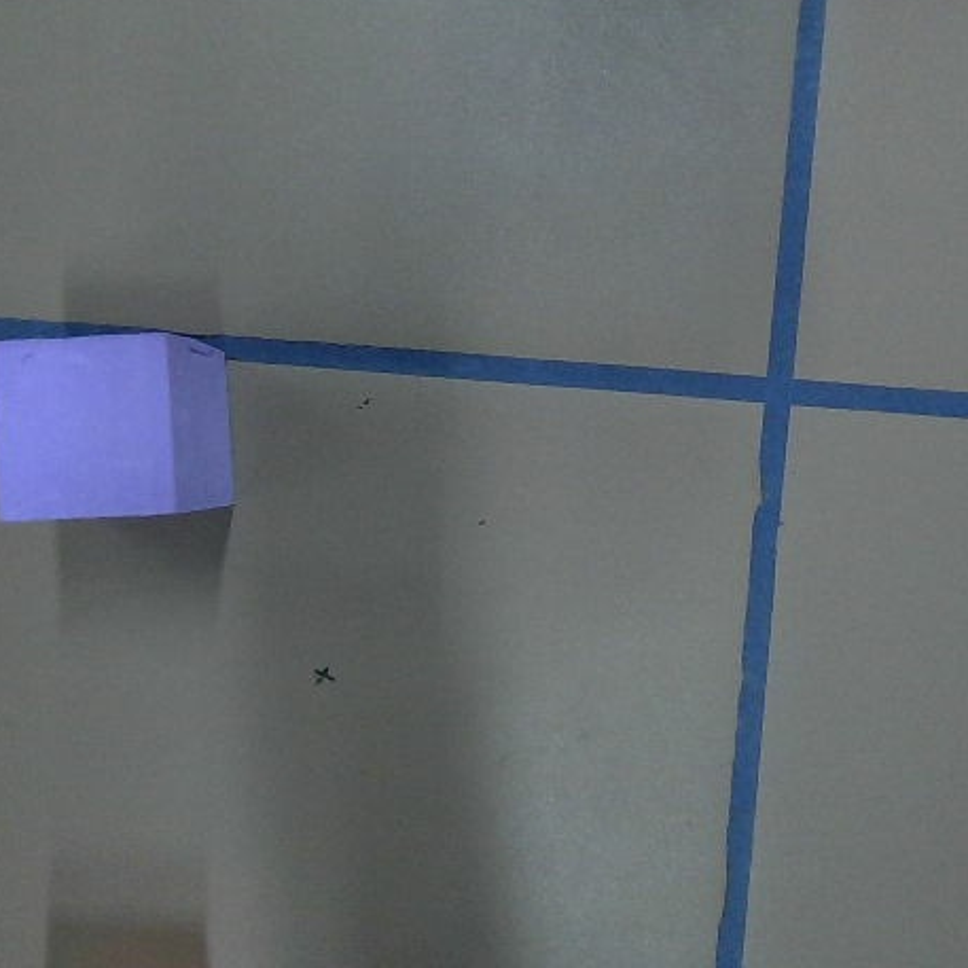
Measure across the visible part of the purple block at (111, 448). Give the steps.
Physical size ≈ 5.9 cm
Edge pixels: (105, 335), (116, 515)
Size in the image = √((116 − 105)² + (515 − 335)²) = 180 px
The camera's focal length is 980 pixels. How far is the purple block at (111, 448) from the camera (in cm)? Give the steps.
Distance = focal length × physical size ÷ size in the image = 980 × 5.9 ÷ 180 = 32.1 cm
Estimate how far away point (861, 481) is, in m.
0.381
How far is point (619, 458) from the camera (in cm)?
38.2
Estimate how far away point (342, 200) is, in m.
0.381
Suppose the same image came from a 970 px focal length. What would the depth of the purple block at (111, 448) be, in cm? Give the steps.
Distance = focal length × physical size ÷ size in the image = 970 × 5.9 ÷ 180 = 31.8 cm
